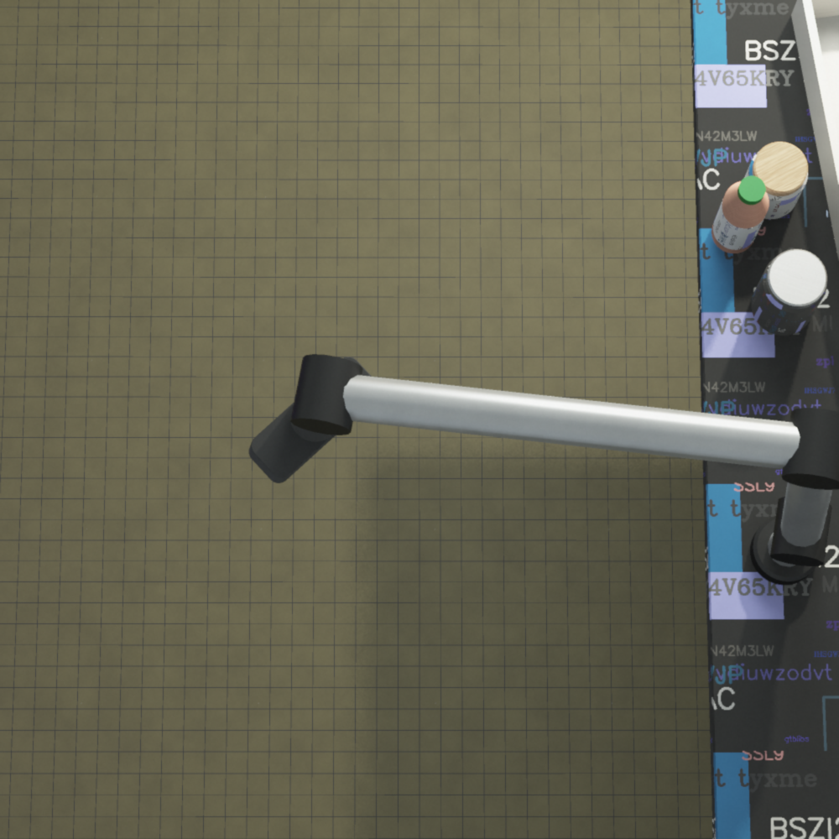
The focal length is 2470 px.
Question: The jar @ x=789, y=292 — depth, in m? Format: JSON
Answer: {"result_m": 2.76}

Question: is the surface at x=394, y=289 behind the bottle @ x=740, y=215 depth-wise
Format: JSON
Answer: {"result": true}

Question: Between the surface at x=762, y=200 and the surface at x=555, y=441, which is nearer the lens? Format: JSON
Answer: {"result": "surface at x=555, y=441"}

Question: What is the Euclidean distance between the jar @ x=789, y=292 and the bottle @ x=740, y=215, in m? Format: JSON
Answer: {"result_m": 0.10}

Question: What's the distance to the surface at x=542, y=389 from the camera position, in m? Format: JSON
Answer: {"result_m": 3.75}

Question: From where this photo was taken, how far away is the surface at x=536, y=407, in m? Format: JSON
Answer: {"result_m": 2.32}

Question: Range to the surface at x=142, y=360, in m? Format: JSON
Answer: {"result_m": 3.76}

